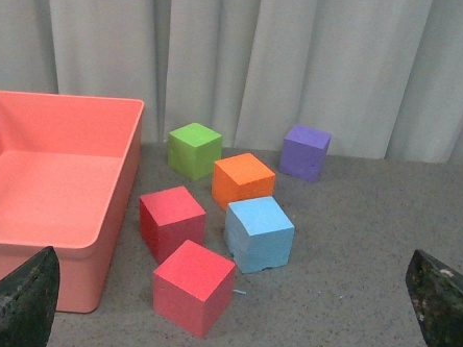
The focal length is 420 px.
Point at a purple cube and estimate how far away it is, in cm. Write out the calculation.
Location: (307, 144)
Opposite edges: (296, 176), (310, 128)
Apparent span = sqrt((310 - 296)^2 + (176 - 128)^2) = 50 px
Real span ≈ 7.9 cm
Depth = focal length * real span / apparent span = 420 * 7.9 / 50 = 66.4 cm
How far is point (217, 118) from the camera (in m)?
0.719
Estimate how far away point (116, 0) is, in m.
0.610
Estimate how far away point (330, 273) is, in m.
0.490
